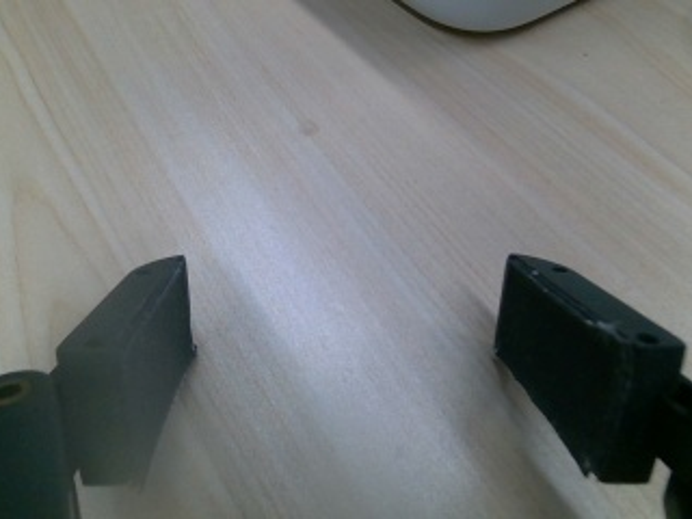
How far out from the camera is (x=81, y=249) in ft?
0.37

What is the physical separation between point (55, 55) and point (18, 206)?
6.4cm

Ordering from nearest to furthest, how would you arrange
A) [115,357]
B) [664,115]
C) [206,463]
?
[115,357], [206,463], [664,115]

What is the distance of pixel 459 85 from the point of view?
152mm

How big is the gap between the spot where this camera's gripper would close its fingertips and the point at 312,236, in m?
0.02

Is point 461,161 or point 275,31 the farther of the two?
point 275,31

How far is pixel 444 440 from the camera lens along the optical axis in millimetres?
98

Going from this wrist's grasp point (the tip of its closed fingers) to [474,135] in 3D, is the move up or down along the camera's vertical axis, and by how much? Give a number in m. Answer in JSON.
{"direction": "up", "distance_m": 0.043}

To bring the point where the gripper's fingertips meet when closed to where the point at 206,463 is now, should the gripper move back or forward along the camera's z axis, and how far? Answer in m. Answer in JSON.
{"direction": "back", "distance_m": 0.021}

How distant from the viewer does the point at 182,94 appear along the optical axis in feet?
0.47

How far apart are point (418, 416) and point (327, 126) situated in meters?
0.09

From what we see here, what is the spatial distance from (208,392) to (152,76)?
4.18 inches

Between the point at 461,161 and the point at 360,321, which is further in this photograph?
the point at 461,161

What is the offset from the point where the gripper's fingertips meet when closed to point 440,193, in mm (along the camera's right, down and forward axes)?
(26, -24, 17)

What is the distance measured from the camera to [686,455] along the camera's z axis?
64mm

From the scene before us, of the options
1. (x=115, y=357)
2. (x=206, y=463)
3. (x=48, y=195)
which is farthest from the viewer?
(x=48, y=195)

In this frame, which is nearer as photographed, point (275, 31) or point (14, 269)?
point (14, 269)

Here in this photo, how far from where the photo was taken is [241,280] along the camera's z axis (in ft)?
0.37

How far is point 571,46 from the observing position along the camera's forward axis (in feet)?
0.54

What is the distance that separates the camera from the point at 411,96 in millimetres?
149

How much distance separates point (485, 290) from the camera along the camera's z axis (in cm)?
11.6

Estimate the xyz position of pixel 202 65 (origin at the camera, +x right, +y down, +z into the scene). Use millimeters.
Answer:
(-47, -64, 151)

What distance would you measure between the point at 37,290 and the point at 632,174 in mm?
160

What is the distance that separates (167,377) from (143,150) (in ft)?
0.27

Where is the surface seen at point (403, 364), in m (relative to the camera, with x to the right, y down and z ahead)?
(0.012, 0.023, 0.105)

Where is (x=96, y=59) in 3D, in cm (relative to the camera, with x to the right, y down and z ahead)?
(-8.4, -6.8, 15.1)

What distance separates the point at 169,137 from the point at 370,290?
0.248 feet
